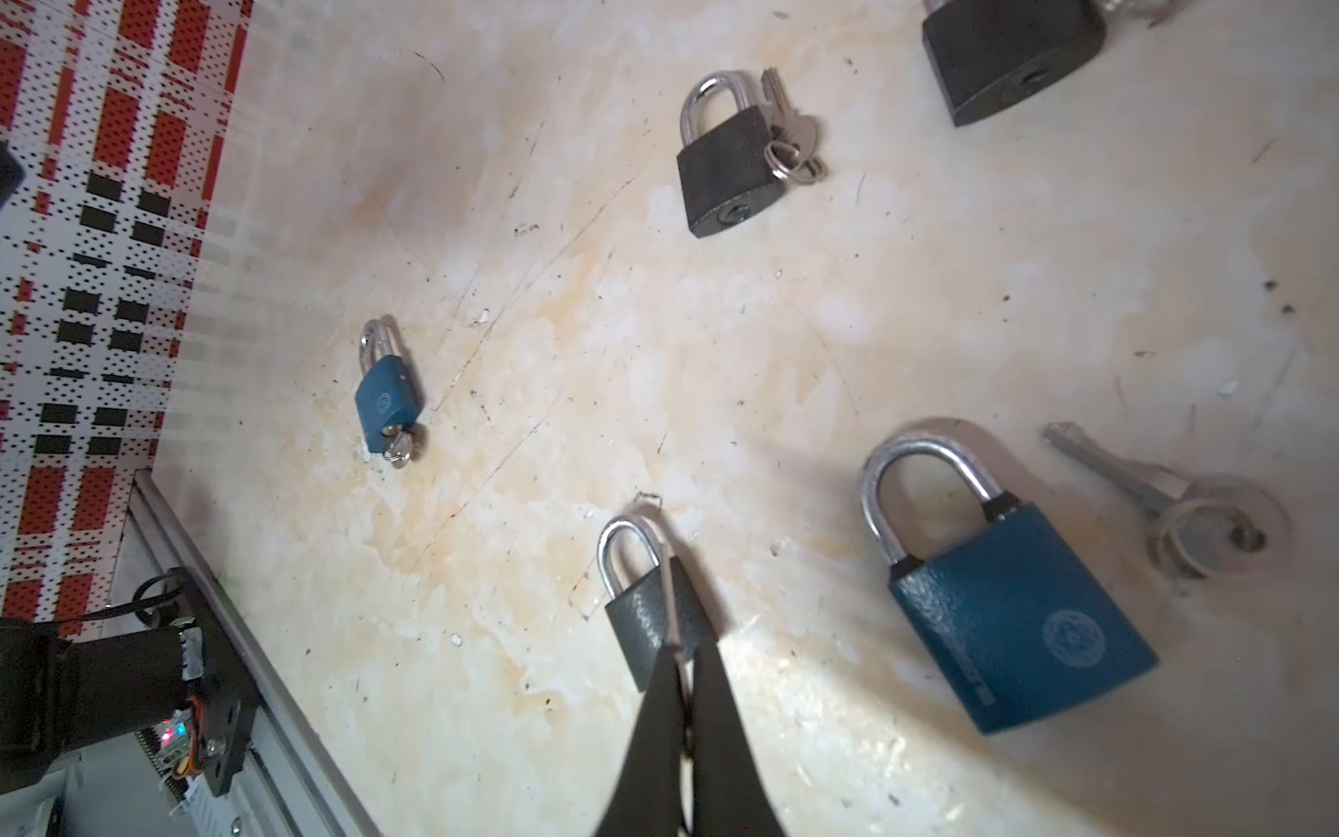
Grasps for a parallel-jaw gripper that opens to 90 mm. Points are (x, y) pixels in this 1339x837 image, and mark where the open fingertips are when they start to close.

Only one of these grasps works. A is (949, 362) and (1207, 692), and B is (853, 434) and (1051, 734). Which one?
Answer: B

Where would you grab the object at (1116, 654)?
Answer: [[858, 610], [1089, 481]]

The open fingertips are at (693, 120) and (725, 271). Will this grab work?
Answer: Yes

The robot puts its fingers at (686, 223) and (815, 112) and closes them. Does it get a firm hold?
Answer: No

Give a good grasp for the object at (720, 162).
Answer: [[733, 103], [760, 243]]

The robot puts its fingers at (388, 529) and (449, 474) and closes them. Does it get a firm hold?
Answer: No

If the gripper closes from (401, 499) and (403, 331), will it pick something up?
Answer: Yes

